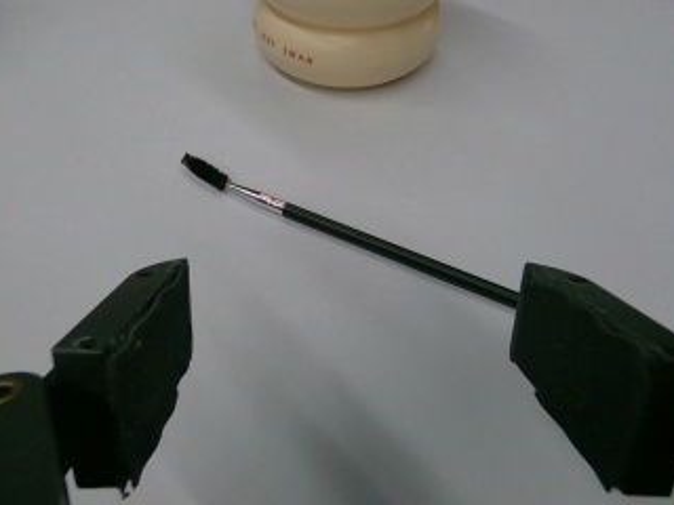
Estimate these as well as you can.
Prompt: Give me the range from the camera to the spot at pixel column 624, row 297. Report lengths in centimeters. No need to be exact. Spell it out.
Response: seventeen centimetres

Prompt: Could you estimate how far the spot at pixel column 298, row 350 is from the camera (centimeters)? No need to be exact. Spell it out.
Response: fifteen centimetres

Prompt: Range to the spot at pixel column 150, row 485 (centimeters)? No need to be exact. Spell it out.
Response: thirteen centimetres

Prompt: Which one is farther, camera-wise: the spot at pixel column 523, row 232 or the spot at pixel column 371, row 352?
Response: the spot at pixel column 523, row 232

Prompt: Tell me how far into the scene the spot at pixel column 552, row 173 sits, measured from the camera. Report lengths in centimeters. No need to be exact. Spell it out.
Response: twenty-one centimetres

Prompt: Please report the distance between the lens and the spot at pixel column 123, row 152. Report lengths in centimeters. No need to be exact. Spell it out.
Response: twenty-one centimetres

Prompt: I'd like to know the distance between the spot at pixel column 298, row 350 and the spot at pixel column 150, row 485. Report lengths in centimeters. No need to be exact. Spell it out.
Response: six centimetres

